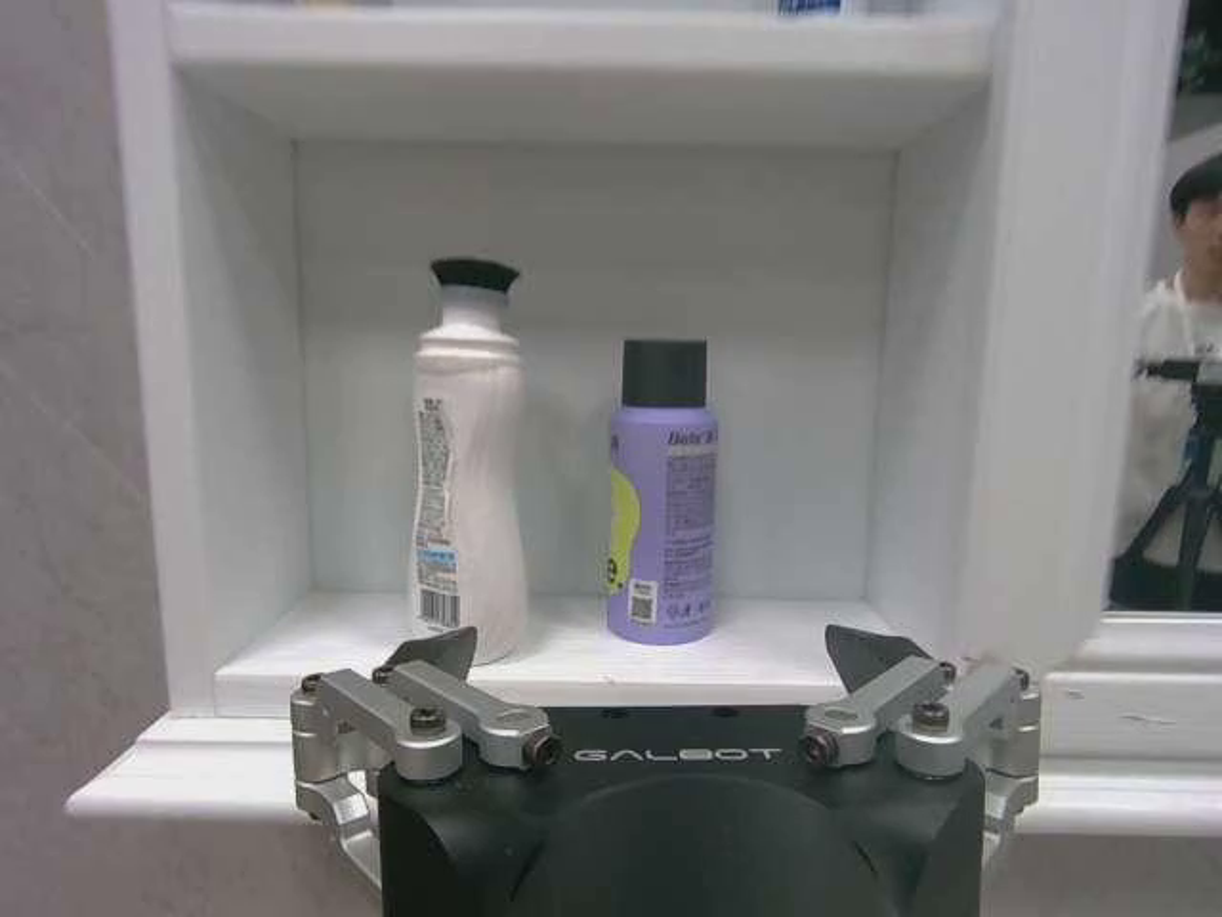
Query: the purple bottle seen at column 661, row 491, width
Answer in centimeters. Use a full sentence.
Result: Side to side, the width of the purple bottle seen at column 661, row 491 is about 4.1 centimeters.
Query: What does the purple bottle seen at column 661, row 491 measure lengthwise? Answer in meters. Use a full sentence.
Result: The actual length of the purple bottle seen at column 661, row 491 is close to 0.120 meters.
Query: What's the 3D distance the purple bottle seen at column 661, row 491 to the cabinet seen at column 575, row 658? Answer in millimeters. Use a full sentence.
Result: Measured point to point, the purple bottle seen at column 661, row 491 and the cabinet seen at column 575, row 658 are 72 millimeters apart.
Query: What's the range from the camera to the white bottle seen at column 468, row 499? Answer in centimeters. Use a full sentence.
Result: In camera coordinates, the white bottle seen at column 468, row 499 has a depth of 26.9 centimeters.
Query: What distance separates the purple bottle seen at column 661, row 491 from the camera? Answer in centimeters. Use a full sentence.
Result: The purple bottle seen at column 661, row 491 has a depth from the camera of 29.1 centimeters.
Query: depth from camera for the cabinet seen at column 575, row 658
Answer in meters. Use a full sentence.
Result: Looking through the camera, the cabinet seen at column 575, row 658 is about 0.289 meters away.
